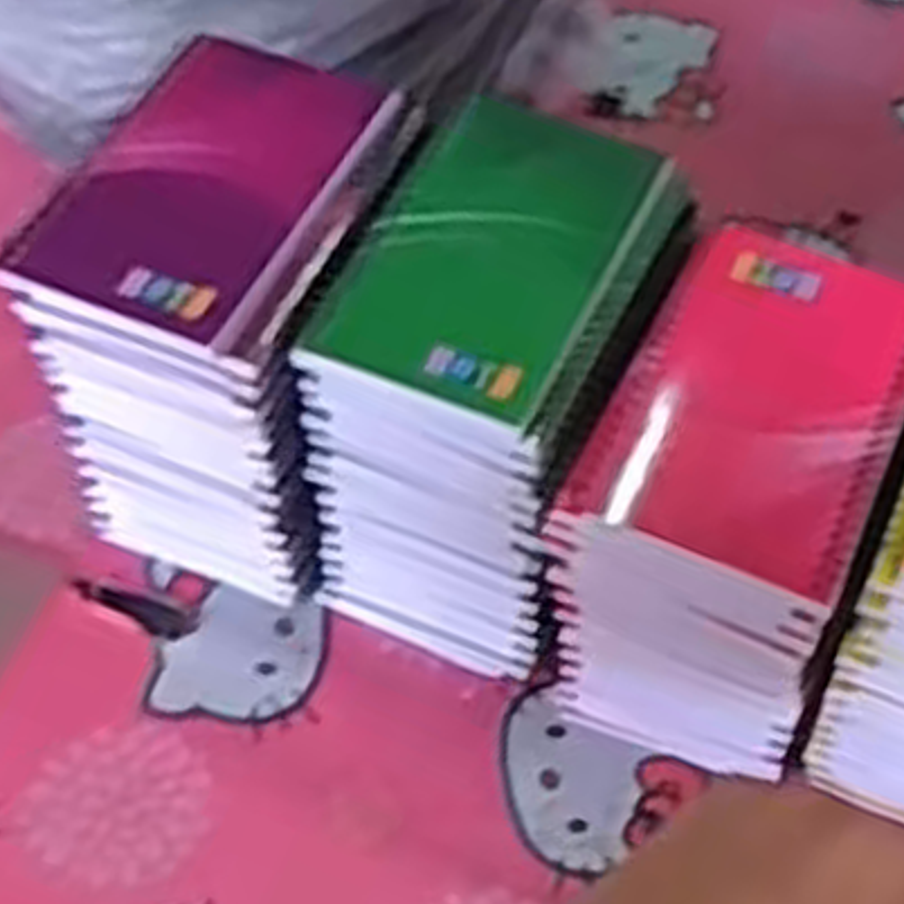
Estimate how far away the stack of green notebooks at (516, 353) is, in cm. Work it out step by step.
Opposite edges: (555, 116), (371, 628)
Real span ≈ 20.2 cm
Apparent span = √((555 - 371)² + (628 - 116)²) = 544 px
Focal length ≈ 1710 px
Distance from the camera = focal length × real span / apparent span = 1710 × 20.2 / 544 = 63.5 cm
